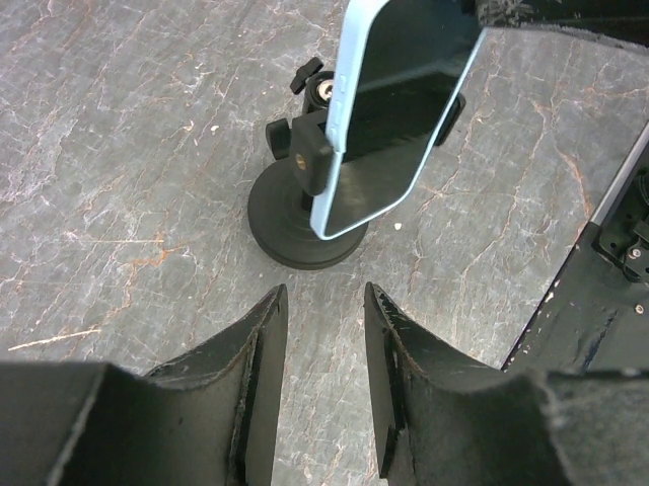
Looking down the gripper's axis, the fingertips are behind the phone stand seen at (282,192) by 18.4 cm.
Measured against the claw, the phone stand seen at (282,192) lies left.
